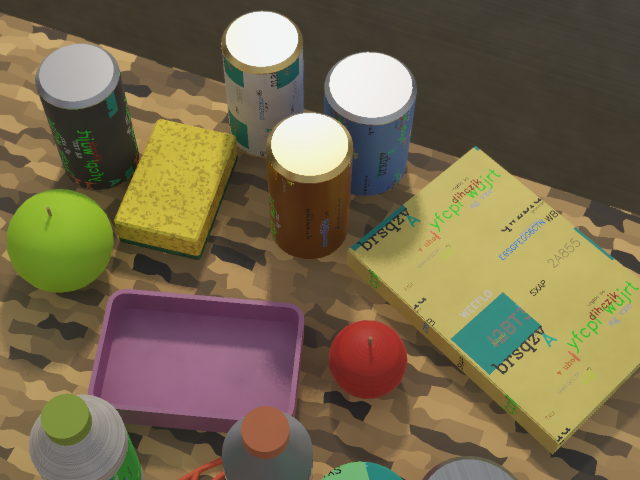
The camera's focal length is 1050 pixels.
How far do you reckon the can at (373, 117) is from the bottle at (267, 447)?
11.5 inches.
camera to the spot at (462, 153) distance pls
59.7 inches.
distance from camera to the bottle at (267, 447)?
25.3 inches.
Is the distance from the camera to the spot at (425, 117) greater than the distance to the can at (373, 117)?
Yep.
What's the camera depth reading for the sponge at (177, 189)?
34.4 inches.
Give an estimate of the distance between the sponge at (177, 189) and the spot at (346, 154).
6.5 inches.
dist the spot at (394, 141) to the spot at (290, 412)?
9.2 inches.
